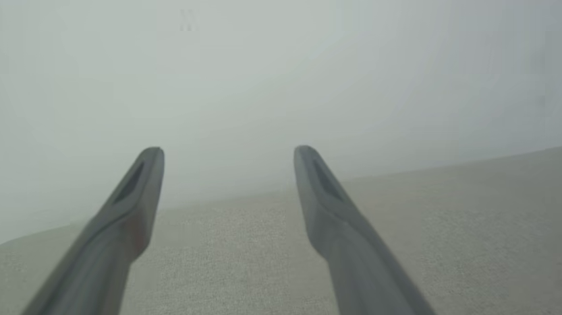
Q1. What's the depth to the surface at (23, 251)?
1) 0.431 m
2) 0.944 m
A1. 1) 0.431 m

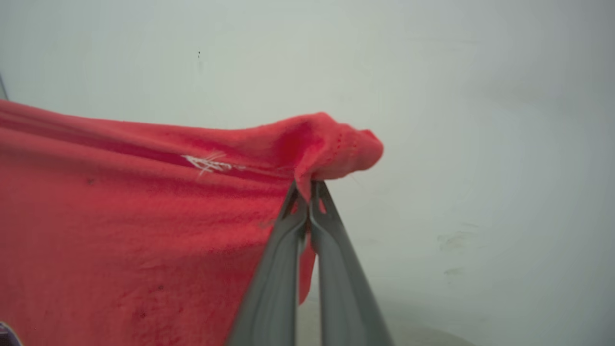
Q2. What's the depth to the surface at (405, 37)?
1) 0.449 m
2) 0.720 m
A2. 1) 0.449 m

